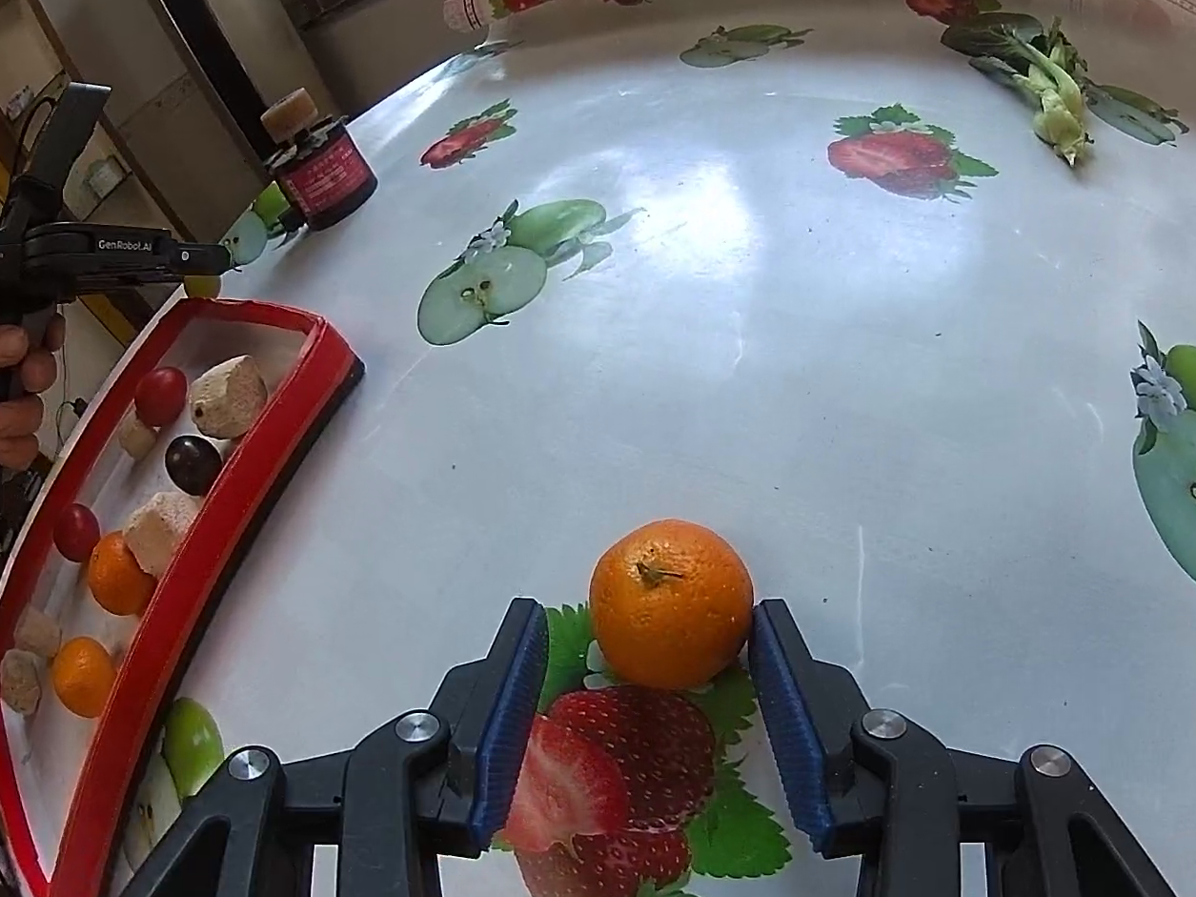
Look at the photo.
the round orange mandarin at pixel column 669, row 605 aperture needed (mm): 33
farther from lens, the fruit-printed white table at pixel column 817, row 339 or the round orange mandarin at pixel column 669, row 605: fruit-printed white table
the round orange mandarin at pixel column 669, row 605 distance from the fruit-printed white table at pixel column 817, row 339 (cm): 10.1
